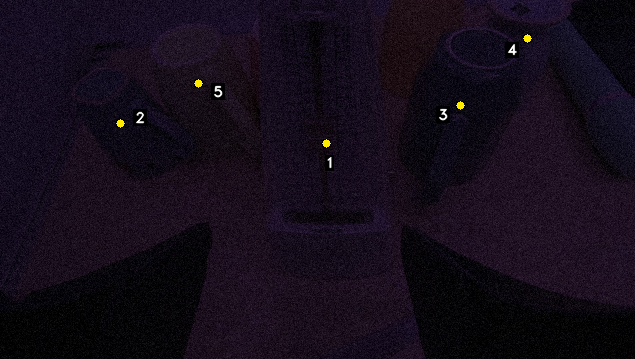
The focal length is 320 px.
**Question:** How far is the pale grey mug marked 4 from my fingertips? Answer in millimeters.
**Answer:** Approximately 264 mm.

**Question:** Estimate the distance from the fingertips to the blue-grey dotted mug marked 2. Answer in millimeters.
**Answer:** Approximately 206 mm.

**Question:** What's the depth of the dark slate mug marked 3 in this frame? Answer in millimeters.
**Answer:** Approximately 219 mm.

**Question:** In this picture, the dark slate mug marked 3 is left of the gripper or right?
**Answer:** Right.

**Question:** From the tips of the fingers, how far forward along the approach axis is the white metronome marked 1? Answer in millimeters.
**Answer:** Approximately 39 mm.

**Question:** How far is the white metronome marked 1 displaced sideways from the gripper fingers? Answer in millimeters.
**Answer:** Right: 10 mm.

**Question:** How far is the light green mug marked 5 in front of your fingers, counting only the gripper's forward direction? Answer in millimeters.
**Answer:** Approximately 145 mm.

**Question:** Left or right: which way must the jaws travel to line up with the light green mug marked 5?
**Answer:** Left.

